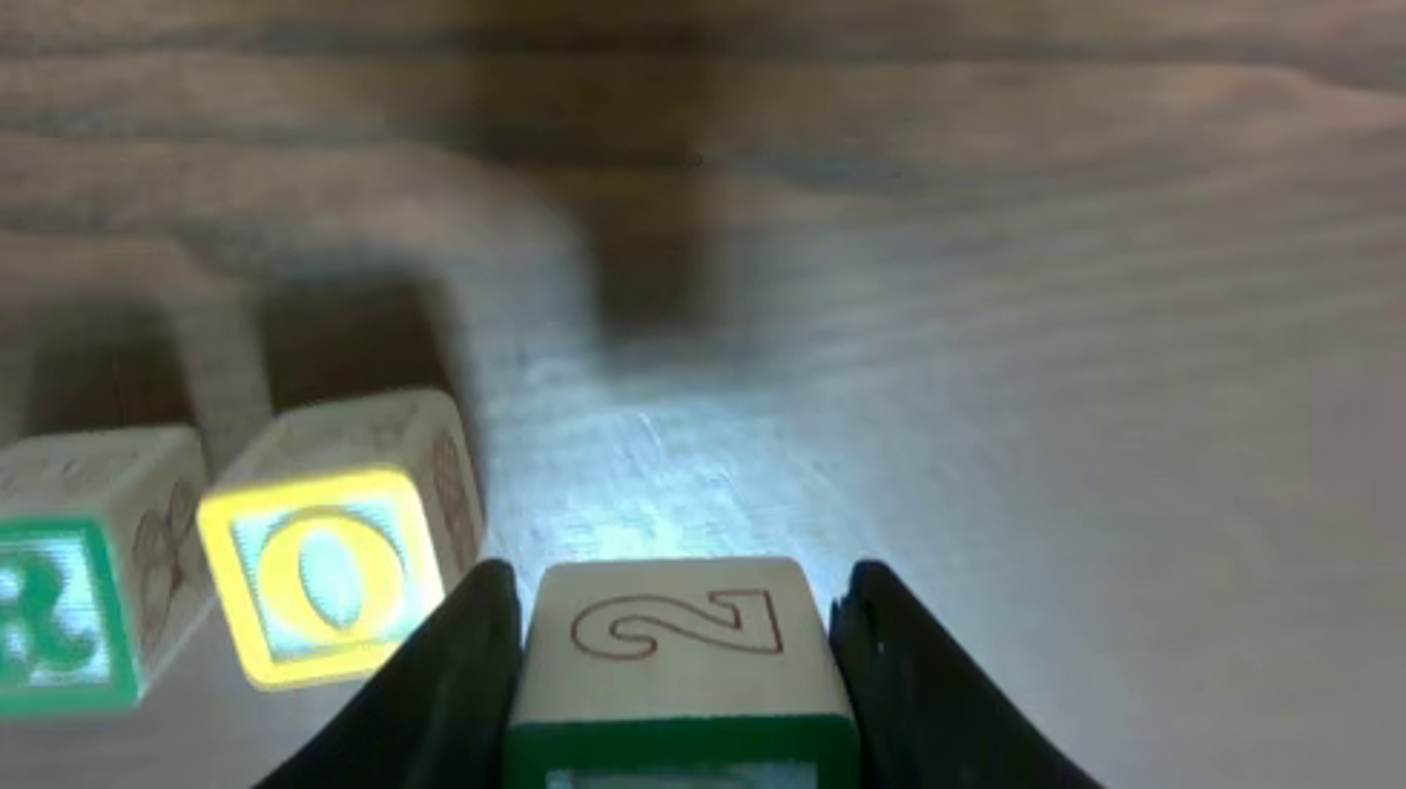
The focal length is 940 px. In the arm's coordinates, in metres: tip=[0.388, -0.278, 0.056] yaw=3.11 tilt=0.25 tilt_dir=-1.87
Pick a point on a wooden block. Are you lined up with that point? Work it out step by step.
Wooden block: at (681, 704)
Going straight down, the gripper lands at: (657, 617)
Error right in the image ≈ 0.001 m
Error up in the image ≈ 0.005 m, after correcting for the viewing angle (in raw pixels, the point is below the landing spot)
Image right, in the arm's axes = (cos(yaw), sin(yaw)) = (cos(3.11), sin(3.11)) = (-1.000, 0.032)
Image up, in the arm's axes = (-sin(yaw), cos(yaw)) = (-0.032, -1.000)
Move = error right × image right + error up × image up = 0.001 × (-1.000, 0.032) + 0.005 × (-0.032, -1.000) = (-0.001, -0.005) m
Goal = tip + move = (0.388, -0.278) + (-0.001, -0.005) = (0.387, -0.283) m
Distance to move = √((-0.001)² + (-0.005)²) = 0.005 m
Lined up (within 0.02 m)? 0.005 < 0.02, so yes
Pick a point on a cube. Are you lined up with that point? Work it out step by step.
Cube: at (50, 592)
Going straight down, the gripper lands at: (657, 617)
Error right in the image ≈ -0.080 m
Error up in the image ≈ -0.016 m, after correcting for the viewing angle (in raw pixels, the point is above the landing spot)
Image right, in the arm's axes = (cos(yaw), sin(yaw)) = (cos(3.11), sin(3.11)) = (-1.000, 0.032)
Image up, in the arm's axes = (-sin(yaw), cos(yaw)) = (-0.032, -1.000)
Move = error right × image right + error up × image up = -0.080 × (-1.000, 0.032) + (-0.016) × (-0.032, -1.000) = (0.081, 0.013) m
Goal = tip + move = (0.388, -0.278) + (0.081, 0.013) = (0.469, -0.265) m
Distance to move = √(0.081² + 0.013²) = 0.082 m
Lined up (within 0.02 m)? 0.082 ≥ 0.02, so no
